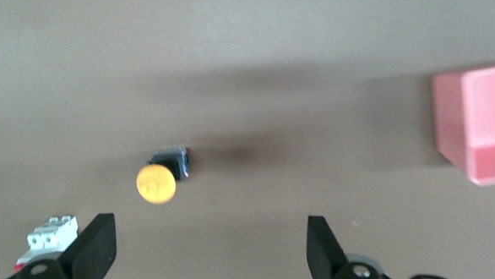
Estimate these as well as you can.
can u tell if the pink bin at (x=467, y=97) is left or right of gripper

right

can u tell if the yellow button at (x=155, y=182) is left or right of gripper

left

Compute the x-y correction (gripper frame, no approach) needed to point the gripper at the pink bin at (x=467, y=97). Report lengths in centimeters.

right: 22.5, then up: 5.1

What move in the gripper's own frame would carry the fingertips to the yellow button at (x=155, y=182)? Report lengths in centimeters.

left: 6.5, then down: 3.2, then forward: 15.0

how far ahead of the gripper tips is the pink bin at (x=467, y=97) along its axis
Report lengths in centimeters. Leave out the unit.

13.9

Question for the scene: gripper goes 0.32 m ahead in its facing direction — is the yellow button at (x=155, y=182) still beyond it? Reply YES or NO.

NO

